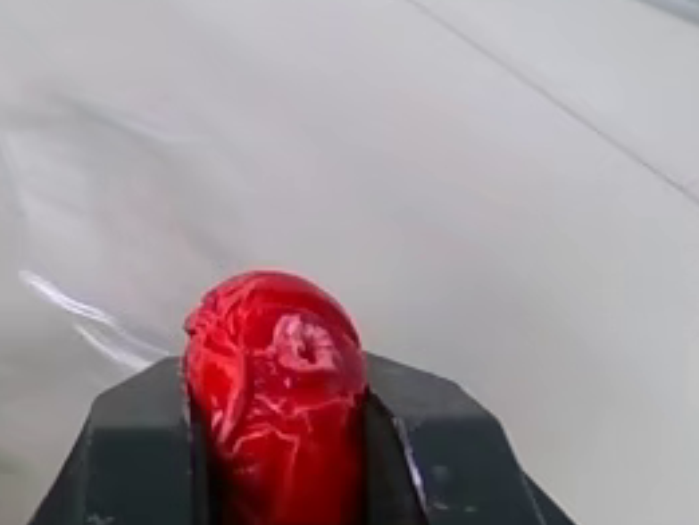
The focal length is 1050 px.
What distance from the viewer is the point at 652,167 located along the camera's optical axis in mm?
358

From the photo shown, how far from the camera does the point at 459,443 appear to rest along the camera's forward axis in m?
0.077

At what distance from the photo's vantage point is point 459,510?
7.0cm

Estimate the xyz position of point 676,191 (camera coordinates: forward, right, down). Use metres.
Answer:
(0.350, 0.100, -0.022)

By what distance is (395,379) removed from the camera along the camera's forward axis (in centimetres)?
8.6

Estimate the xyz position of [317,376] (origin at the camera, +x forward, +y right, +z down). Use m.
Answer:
(0.082, -0.003, 0.009)

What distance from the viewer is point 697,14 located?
40.8 cm

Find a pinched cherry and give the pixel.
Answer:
(277, 440)

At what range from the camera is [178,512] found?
67mm

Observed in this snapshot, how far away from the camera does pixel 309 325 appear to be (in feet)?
0.277

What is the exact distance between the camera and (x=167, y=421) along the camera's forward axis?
76 millimetres
